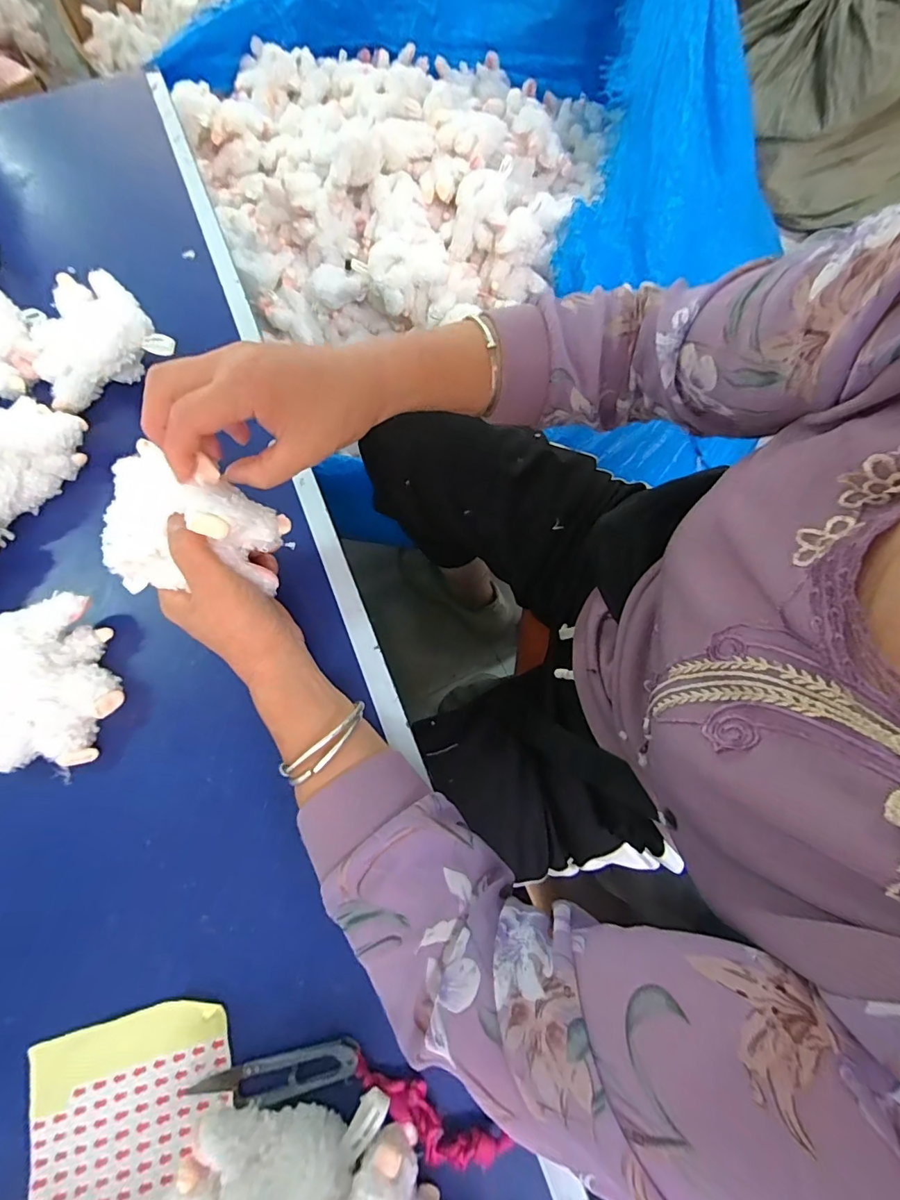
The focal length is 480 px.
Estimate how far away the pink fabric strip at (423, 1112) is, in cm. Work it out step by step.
Opposite edges: (358, 1054), (509, 1150)
Physical size ~ 10.7 cm
Size in the image = sqrt((509 - 358)**2 + (1150 - 1054)**2) = 179 px
Distance from the camera = focal length * physical size / size in the image = 480 * 10.7 / 179 = 28.7 cm
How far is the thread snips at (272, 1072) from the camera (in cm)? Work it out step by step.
Opposite edges: (185, 1095), (359, 1052)
Physical size ~ 11.1 cm
Size in the image = sqrt((359 - 185)**2 + (1095 - 1052)**2) = 179 px
Distance from the camera = focal length * physical size / size in the image = 480 * 11.1 / 179 = 29.8 cm
